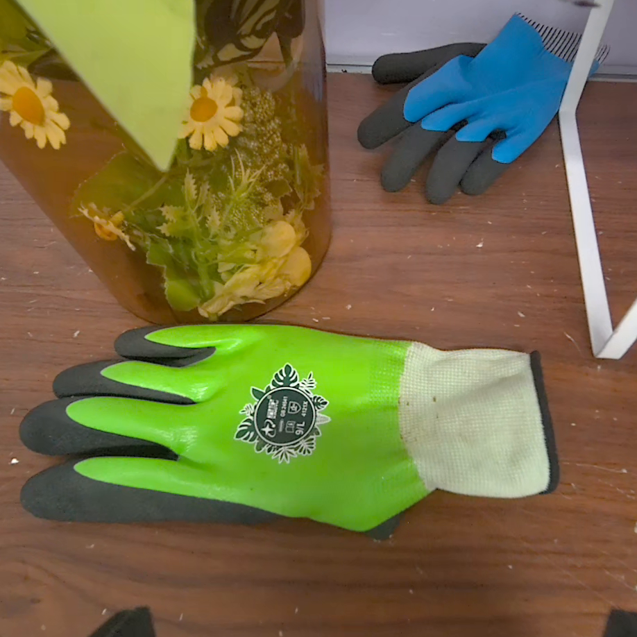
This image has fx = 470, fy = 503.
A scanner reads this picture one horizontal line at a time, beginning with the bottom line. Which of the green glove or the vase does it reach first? the green glove
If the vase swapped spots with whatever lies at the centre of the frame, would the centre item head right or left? left
